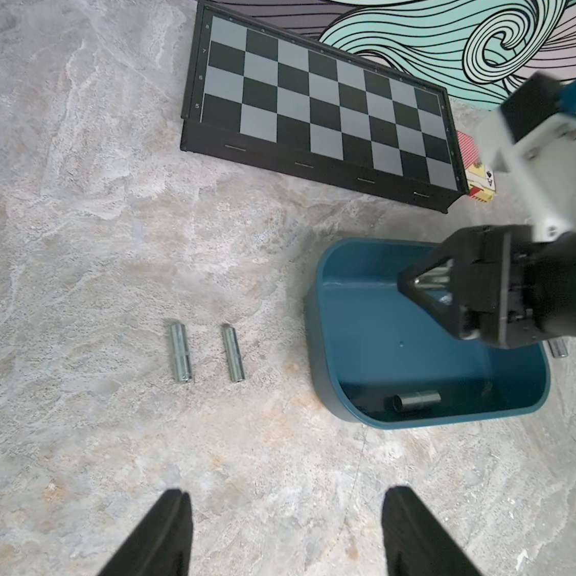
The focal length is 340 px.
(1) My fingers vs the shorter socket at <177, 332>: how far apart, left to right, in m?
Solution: left: 0.096 m
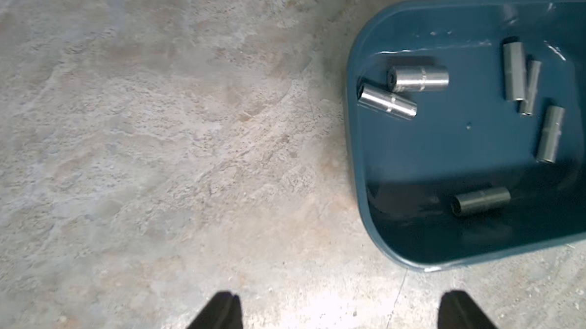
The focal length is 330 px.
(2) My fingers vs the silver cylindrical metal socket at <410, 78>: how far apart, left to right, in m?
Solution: right: 0.055 m
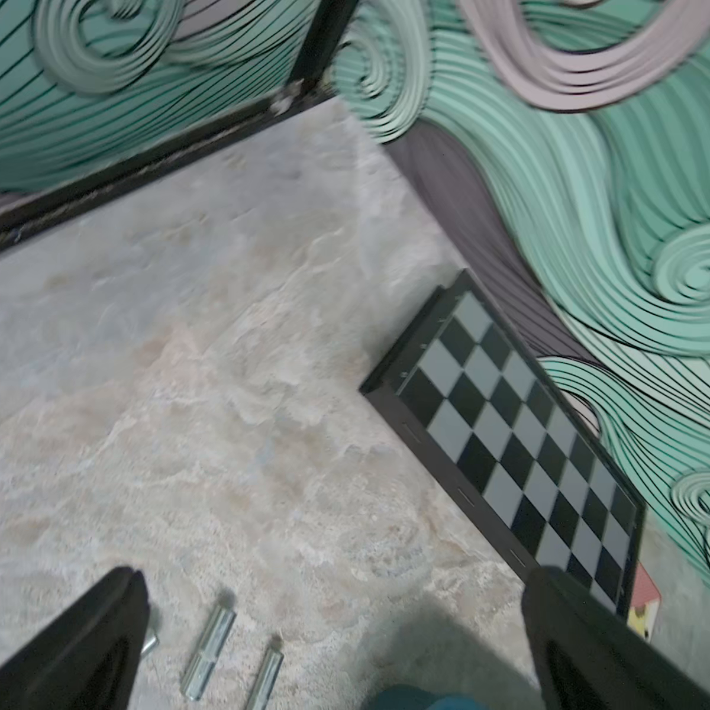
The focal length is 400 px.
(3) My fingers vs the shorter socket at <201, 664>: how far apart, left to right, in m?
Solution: left: 0.086 m
